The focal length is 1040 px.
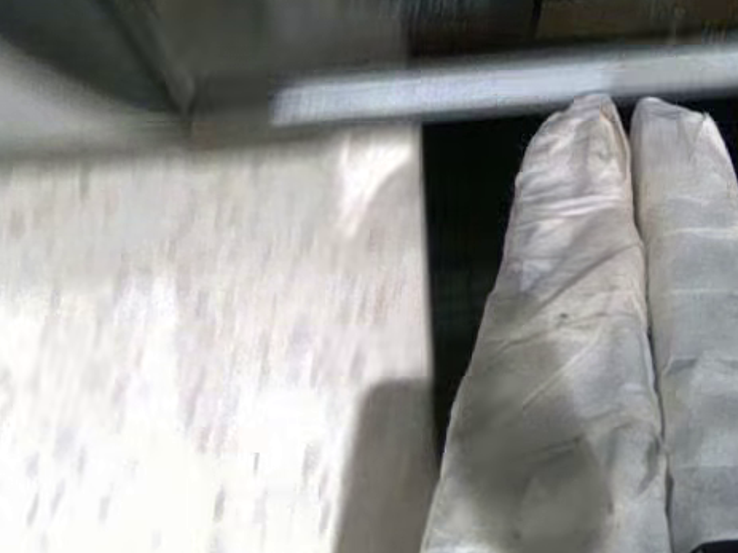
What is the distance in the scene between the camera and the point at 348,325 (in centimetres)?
17.9

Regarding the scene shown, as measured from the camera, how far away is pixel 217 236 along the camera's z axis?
184 mm

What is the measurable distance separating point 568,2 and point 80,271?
0.098 metres

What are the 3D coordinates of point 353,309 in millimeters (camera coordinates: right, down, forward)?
(-2, 5, 180)

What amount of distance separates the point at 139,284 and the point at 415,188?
4.9 centimetres

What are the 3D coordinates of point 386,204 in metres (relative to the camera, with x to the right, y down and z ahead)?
(0.004, -0.013, 0.185)

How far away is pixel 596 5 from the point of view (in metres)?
0.129

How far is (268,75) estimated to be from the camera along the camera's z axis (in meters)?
0.146

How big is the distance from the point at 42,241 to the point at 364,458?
66 millimetres

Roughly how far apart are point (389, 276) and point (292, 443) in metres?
0.032

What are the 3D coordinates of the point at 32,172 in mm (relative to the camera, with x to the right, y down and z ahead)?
(-57, -18, 190)

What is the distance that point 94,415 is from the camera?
0.594ft

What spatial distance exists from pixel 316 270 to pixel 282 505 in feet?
0.127

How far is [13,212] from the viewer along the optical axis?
0.189 metres

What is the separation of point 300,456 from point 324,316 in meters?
0.023

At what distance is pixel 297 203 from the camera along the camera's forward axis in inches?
7.26

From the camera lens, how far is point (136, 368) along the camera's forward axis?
182 mm

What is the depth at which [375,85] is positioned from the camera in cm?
14.9
